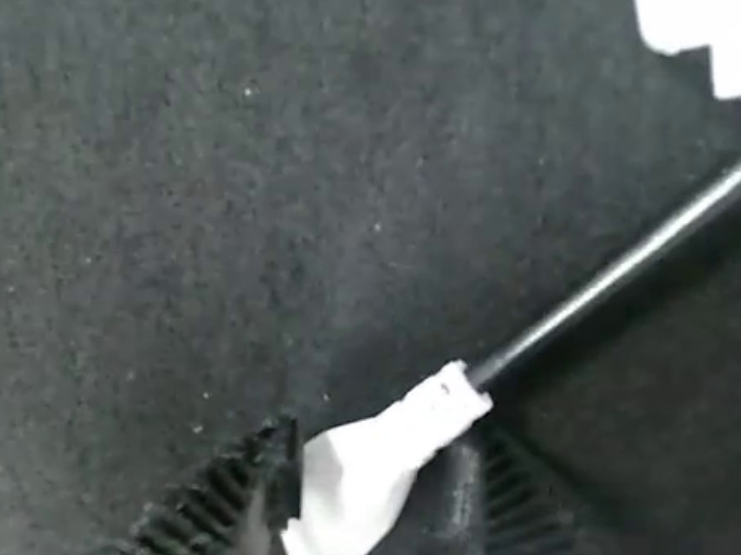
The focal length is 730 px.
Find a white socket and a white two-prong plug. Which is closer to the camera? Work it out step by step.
White socket: pixel (728, 12), depth ≈ 8.7 cm
White two-prong plug: pixel (358, 491), depth ≈ 11.8 cm
Comparison: 8.7 < 11.8
Answer: white socket
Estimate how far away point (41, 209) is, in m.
0.132
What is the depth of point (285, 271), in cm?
12.0
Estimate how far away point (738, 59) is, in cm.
9.0
